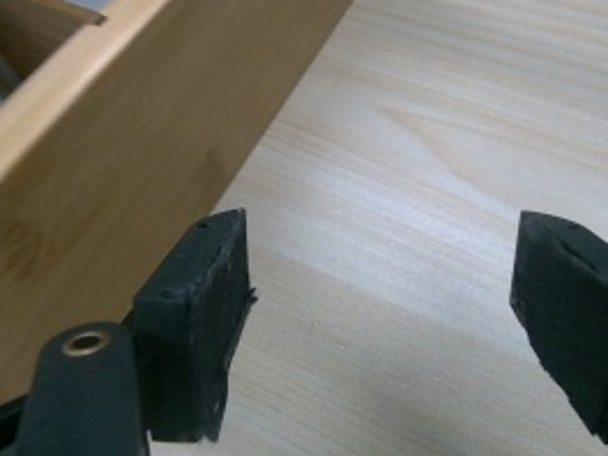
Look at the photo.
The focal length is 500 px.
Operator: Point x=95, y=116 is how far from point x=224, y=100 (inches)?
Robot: 2.0
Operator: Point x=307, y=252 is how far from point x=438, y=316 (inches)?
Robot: 1.8
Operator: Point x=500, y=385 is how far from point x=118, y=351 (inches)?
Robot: 4.4
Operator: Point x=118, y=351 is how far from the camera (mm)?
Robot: 64
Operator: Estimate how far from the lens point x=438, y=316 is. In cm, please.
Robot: 14.9
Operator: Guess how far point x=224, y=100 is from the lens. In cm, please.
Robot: 15.2
